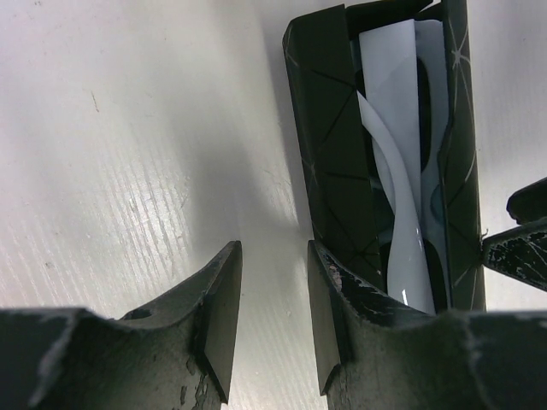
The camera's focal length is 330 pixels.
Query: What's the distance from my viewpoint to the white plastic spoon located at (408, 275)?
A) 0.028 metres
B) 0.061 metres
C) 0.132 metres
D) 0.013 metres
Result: C) 0.132 metres
